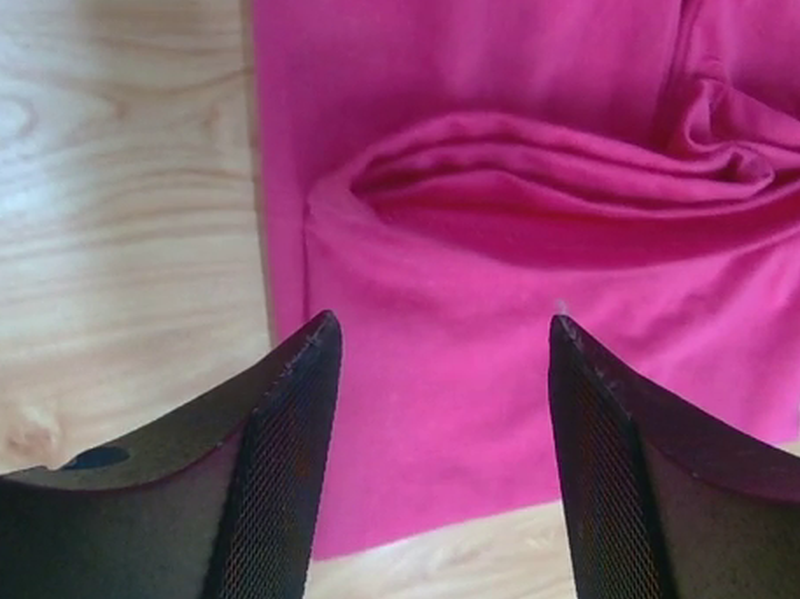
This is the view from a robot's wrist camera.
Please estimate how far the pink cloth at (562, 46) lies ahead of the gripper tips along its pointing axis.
Around 7.9 cm forward.
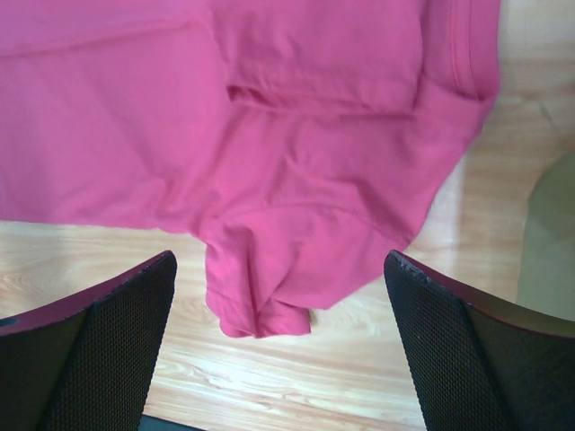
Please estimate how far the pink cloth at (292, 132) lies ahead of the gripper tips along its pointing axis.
Around 15.8 cm forward.
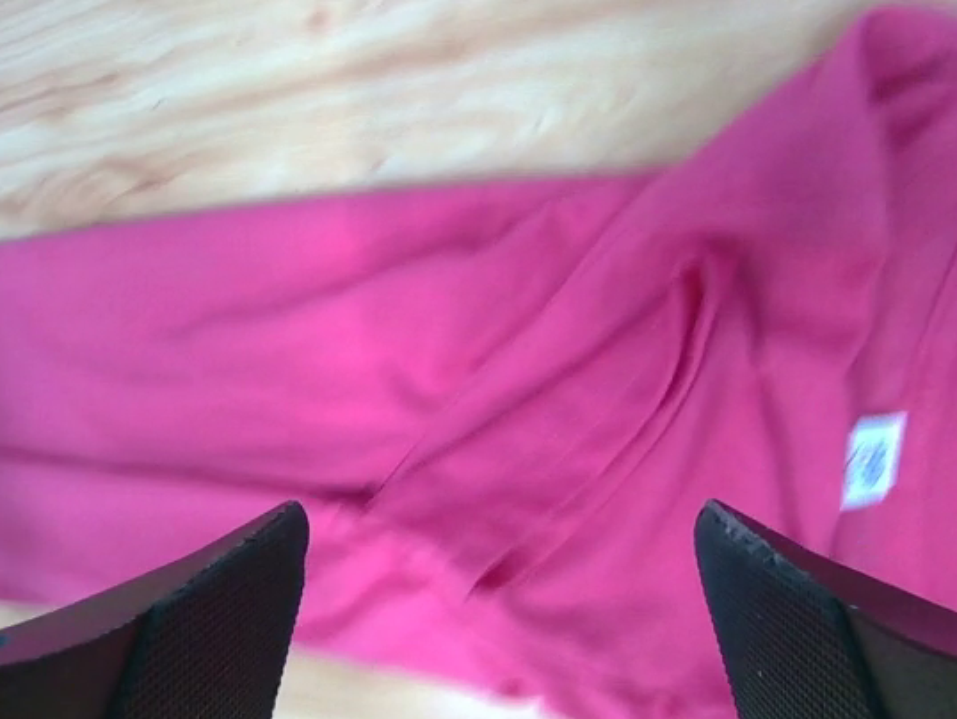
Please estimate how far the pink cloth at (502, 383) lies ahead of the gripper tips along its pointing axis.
Around 9.2 cm forward.
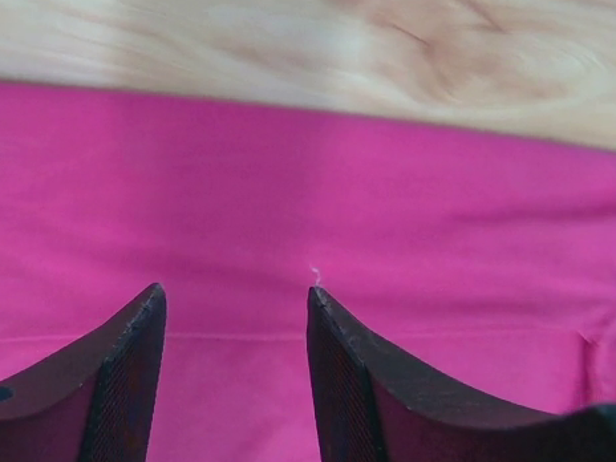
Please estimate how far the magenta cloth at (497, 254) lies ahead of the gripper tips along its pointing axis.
Around 11.1 cm forward.
